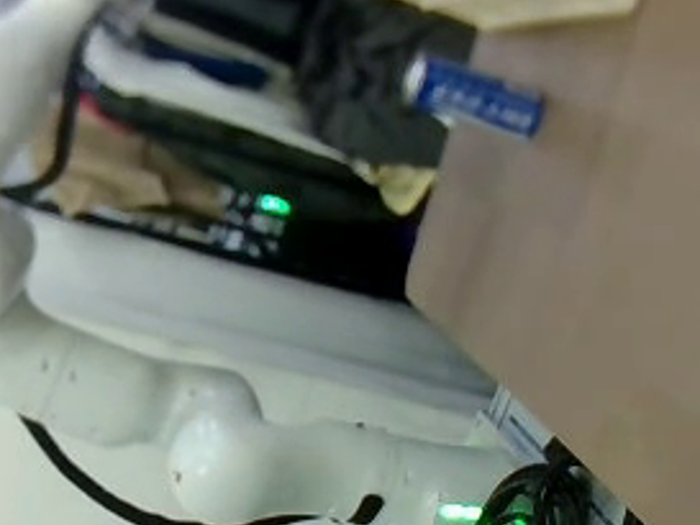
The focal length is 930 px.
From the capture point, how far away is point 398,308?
1.90m

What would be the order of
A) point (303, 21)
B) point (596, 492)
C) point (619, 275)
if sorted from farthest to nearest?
point (303, 21)
point (596, 492)
point (619, 275)

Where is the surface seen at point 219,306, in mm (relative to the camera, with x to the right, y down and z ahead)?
(-253, 84, 1807)

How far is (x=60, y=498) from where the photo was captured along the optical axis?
5.214 ft

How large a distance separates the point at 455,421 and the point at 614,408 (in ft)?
3.50

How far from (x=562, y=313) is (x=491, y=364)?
0.391 ft

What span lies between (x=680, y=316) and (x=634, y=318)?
2.14 inches

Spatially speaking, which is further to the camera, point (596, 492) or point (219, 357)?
point (219, 357)

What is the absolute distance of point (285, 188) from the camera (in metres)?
1.64

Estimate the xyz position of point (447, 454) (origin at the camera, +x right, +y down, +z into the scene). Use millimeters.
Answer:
(106, 202, 982)

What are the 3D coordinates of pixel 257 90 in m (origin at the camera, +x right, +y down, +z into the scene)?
(-0.158, -0.304, 1.631)

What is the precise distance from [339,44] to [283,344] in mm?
593

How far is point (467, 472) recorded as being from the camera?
0.96 m

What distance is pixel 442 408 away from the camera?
173.0cm

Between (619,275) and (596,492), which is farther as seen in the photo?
(596,492)

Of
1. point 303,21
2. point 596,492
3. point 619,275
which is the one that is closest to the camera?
point 619,275

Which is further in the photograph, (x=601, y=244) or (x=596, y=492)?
(x=596, y=492)

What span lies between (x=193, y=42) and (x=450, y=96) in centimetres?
87.8

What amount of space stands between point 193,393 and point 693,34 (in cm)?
56.3

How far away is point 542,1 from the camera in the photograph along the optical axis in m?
0.82

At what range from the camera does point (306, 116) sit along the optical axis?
1.64 meters

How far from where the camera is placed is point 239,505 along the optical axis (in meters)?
0.86

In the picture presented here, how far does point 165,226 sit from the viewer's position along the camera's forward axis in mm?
1790
